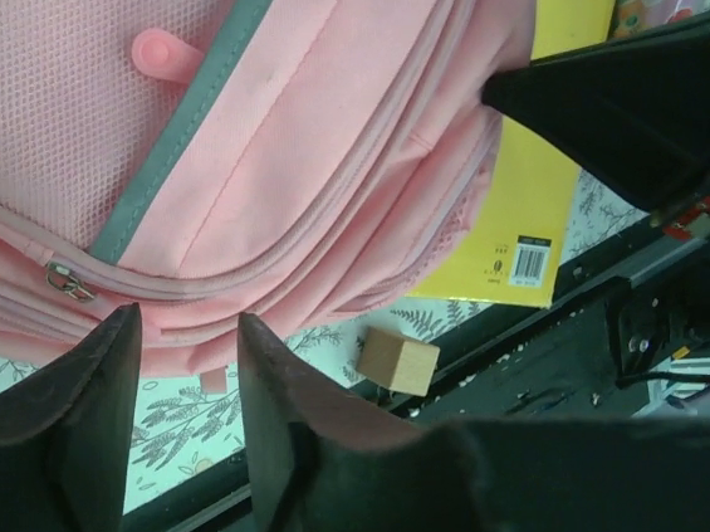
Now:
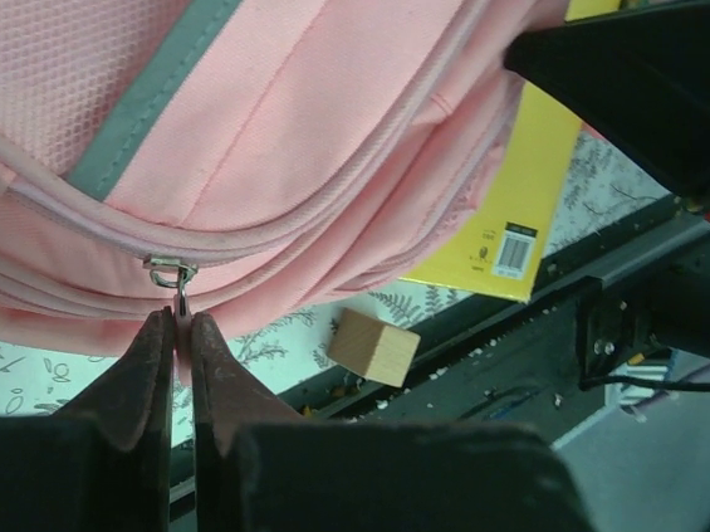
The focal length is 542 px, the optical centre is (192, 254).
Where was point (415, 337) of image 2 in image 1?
[435, 349]
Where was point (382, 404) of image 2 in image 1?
[414, 412]
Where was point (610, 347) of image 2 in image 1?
[644, 344]
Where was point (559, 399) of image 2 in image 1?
[597, 398]
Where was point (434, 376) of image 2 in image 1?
[463, 383]
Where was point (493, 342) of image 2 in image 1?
[520, 347]
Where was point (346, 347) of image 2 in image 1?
[371, 362]
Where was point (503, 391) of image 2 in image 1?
[536, 394]
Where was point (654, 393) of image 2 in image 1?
[705, 386]
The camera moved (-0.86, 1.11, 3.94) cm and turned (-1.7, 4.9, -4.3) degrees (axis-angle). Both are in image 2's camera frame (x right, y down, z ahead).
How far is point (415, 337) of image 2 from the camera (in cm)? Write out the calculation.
In image 1: (435, 349)
Lens distortion: small
Corrected for the turn = (435, 349) rotated by (1.7, -4.9, 4.3) degrees = (373, 345)
Disparity in x = 373 − 415 = -42 px
Pixels from centre = 373 − 192 = 181 px
Depth = (focal length × move right − pixels from centre × move ahead) ÷ disparity = (542 × (-0.86) − 181 × 3.94) ÷ (-42) = (-466.12 − 713.14) ÷ (-42) = -1179.26 ÷ (-42) = 28.1 cm
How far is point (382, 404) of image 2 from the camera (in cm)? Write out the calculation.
In image 1: (414, 412)
Lens distortion: small
Corrected for the turn = (414, 412) rotated by (1.7, -4.9, 4.3) degrees = (349, 404)
Disparity in x = 349 − 382 = -33 px
Pixels from centre = 349 − 192 = 157 px
Depth = (focal length × move right − pixels from centre × move ahead) ÷ disparity = (542 × (-0.86) − 157 × 3.94) ÷ (-33) = (-466.12 − 618.58) ÷ (-33) = -1084.7 ÷ (-33) = 32.9 cm
